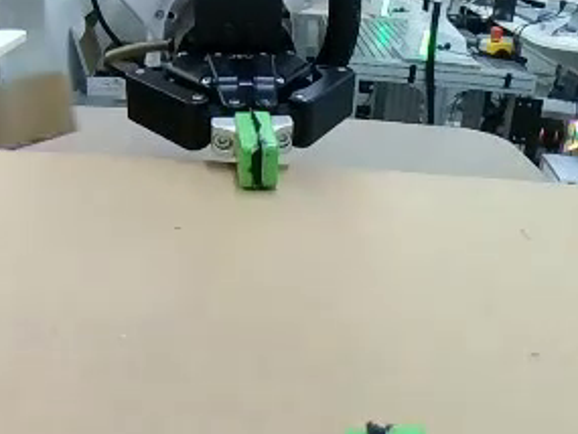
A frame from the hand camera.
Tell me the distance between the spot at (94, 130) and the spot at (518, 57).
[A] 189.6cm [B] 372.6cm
A
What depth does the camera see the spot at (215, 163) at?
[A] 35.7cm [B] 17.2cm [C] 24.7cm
A
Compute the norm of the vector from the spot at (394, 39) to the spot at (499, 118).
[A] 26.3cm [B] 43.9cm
B
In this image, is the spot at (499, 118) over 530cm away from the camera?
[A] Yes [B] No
B
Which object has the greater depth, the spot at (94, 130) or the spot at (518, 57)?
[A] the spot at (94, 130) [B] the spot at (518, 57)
B
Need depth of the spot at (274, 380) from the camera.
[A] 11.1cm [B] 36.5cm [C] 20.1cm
C
